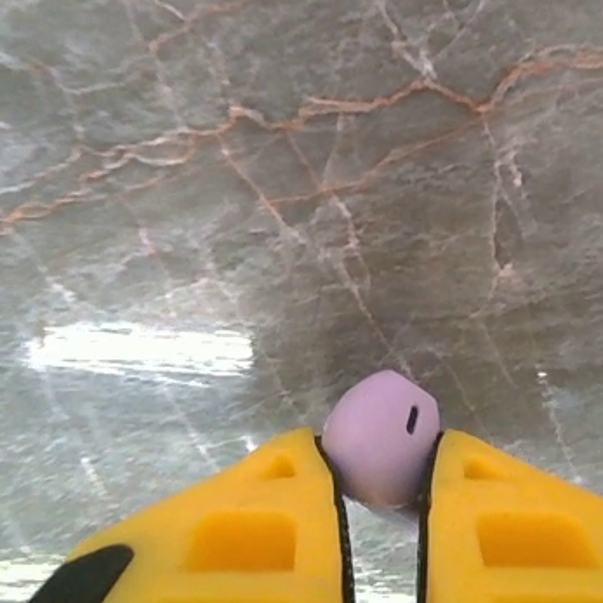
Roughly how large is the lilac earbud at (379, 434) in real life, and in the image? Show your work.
Physical span ≈ 1.6 cm
Opposite edges: (356, 500), (400, 375)
Span in pixels = √((400 - 356)² + (500 - 375)²) = 133 px
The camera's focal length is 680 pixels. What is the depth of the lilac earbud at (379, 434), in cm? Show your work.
Distance = focal length × physical span / span in pixels = 680 × 1.6 / 133 = 8.2 cm
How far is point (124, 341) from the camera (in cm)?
10.2
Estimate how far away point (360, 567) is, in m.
0.112
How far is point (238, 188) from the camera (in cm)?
9.5
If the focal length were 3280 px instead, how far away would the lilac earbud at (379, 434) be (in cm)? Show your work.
Distance = focal length × physical span / span in pixels = 3280 × 1.6 / 133 = 39.5 cm
